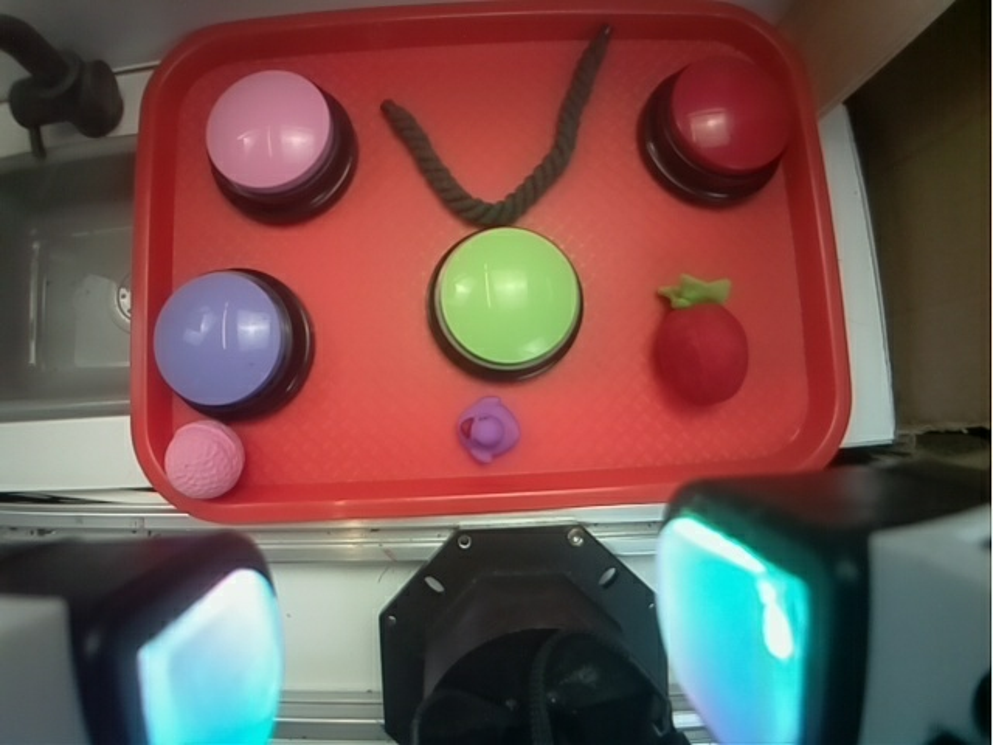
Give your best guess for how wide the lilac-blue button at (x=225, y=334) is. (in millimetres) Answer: 82 millimetres
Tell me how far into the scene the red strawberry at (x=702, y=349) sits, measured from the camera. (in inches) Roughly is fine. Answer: 11 inches
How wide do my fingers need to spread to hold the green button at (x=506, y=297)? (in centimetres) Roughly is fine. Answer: 8 centimetres
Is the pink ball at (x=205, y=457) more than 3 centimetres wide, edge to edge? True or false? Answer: True
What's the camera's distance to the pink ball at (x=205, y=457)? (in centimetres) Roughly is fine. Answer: 27 centimetres
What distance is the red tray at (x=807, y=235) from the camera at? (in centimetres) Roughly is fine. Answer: 30 centimetres
